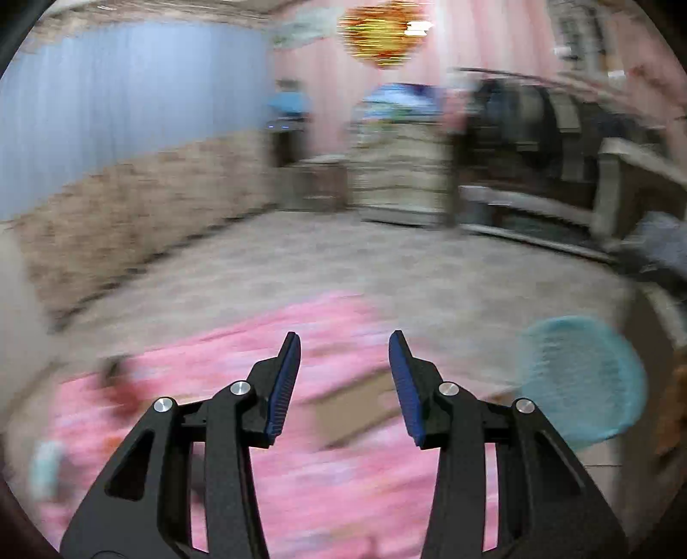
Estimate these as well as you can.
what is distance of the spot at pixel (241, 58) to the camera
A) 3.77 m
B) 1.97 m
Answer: B
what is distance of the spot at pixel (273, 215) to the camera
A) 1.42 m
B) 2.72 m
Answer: B
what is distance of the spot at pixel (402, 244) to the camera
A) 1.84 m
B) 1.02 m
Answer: A
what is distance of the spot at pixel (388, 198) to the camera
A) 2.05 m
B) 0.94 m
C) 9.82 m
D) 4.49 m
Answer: A
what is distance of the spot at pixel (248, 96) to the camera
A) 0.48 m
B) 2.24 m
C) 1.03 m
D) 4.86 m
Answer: B
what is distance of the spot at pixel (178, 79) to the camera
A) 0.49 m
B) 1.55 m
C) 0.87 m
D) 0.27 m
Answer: B
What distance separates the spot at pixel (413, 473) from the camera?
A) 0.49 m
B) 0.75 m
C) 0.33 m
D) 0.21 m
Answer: D
